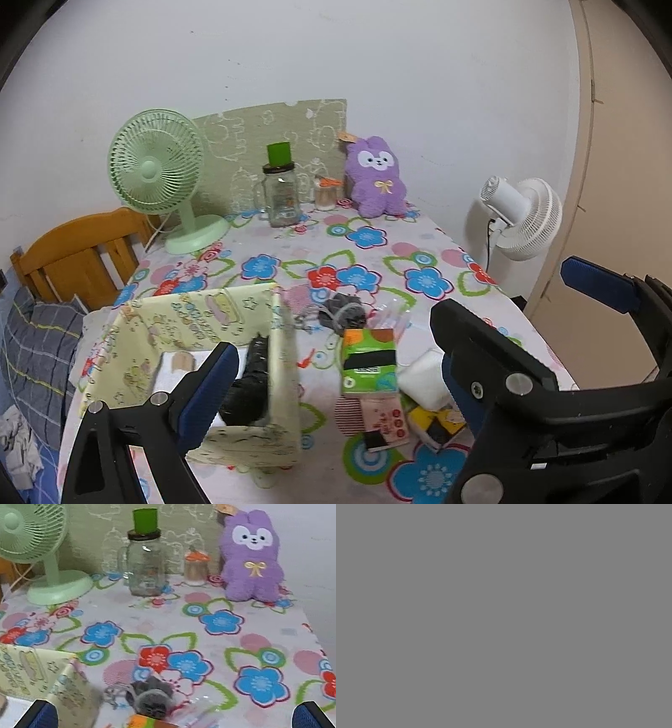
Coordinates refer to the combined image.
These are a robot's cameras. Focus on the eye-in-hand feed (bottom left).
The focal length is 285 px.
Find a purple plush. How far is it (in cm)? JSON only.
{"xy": [250, 555], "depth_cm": 57.2}
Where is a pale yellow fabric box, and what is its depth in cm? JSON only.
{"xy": [10, 666], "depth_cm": 30.7}
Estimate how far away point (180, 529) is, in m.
0.680
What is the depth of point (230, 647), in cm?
45.7
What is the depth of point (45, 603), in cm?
60.7
